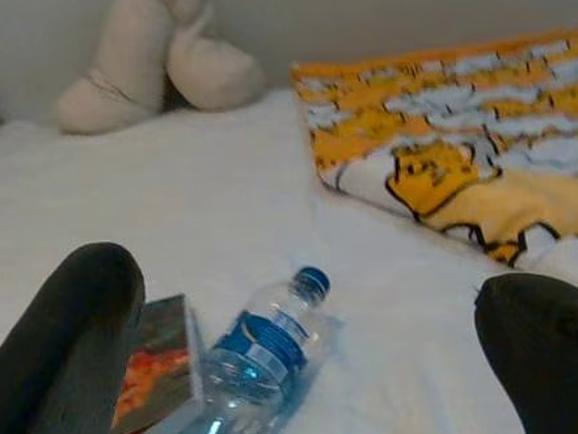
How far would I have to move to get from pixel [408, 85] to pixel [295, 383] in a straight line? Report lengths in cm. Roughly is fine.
82
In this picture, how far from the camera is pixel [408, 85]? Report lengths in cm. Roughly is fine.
105
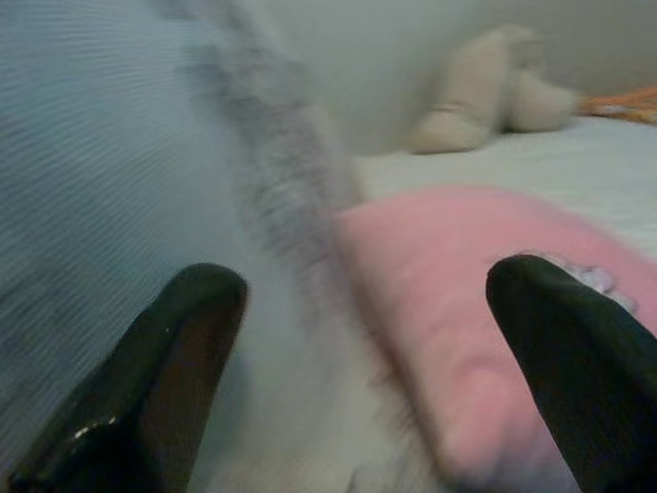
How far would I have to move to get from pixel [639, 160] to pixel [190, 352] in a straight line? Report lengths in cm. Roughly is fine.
106
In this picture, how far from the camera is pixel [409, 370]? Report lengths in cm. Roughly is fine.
24
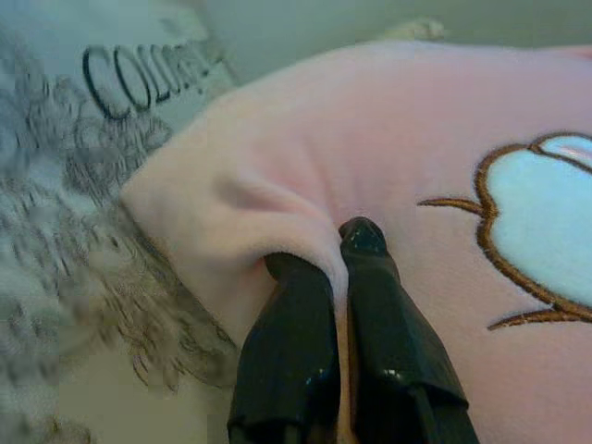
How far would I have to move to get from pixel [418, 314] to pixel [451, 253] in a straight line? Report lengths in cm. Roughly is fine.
3
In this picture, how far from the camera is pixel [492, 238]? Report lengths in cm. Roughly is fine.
10
